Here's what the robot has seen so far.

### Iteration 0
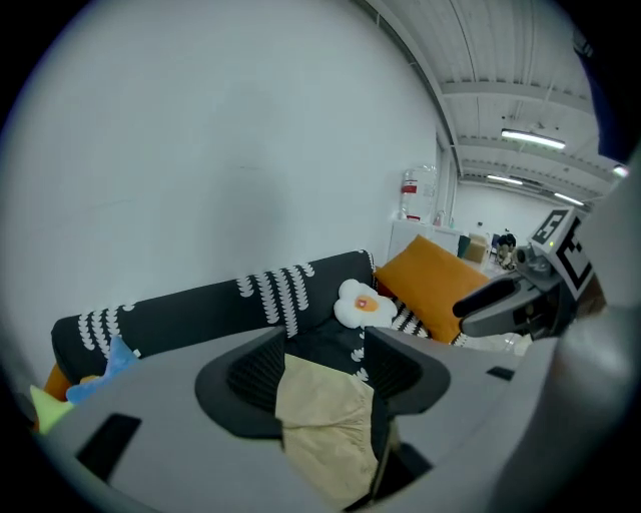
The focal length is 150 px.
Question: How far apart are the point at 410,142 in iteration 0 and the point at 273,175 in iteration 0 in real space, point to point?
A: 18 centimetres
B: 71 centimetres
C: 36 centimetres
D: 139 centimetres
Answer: D: 139 centimetres

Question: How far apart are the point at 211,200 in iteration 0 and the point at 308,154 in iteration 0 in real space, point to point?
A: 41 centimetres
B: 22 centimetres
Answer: A: 41 centimetres


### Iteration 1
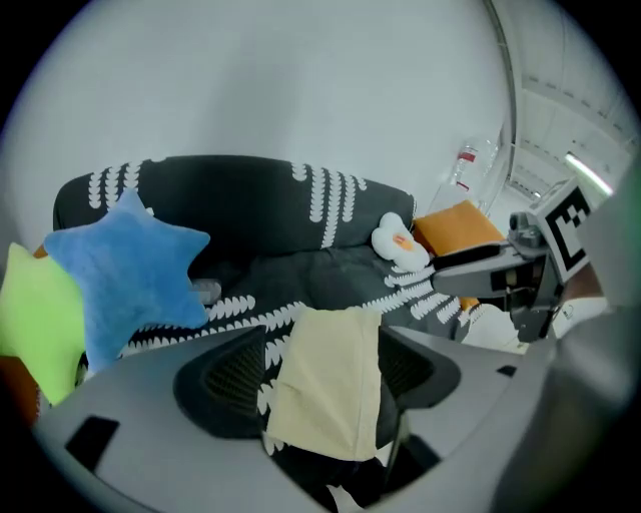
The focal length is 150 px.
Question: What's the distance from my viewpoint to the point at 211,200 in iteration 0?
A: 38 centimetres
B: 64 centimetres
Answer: A: 38 centimetres

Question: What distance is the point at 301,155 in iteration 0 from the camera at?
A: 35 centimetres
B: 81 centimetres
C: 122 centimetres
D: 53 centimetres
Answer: D: 53 centimetres

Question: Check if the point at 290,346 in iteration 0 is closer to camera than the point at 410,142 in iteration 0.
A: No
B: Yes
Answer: B: Yes

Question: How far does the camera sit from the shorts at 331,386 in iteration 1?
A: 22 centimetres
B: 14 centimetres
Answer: A: 22 centimetres

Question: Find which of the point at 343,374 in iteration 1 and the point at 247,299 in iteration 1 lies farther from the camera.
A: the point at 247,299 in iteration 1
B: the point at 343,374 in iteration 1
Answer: A: the point at 247,299 in iteration 1

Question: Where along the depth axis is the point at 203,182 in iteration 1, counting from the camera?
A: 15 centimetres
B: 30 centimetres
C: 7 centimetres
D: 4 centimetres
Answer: B: 30 centimetres

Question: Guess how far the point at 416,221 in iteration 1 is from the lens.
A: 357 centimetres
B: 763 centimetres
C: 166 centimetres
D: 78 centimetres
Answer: D: 78 centimetres

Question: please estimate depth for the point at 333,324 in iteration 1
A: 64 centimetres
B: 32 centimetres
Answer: B: 32 centimetres

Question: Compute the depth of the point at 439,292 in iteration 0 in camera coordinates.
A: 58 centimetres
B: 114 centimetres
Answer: A: 58 centimetres

